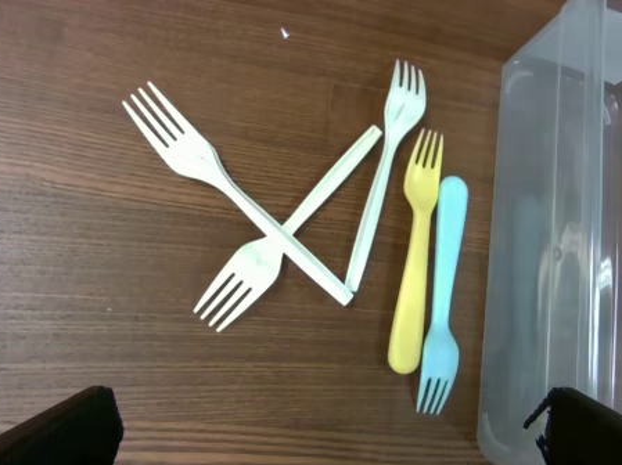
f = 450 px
Which side of the light blue fork at (439,346), right or left from the camera's view, can a gripper come in from sideways with no risk of bumping the white fork at (248,274)? Answer: Right.
Suppose the white fork at (248,274) slid a tiny bit right within the picture. Would its on-screen distance from the light blue fork at (439,346) grow? Answer: No.
Which edge of the image, left or right, is the yellow fork at (424,166) closer to than the gripper is? Answer: Right.
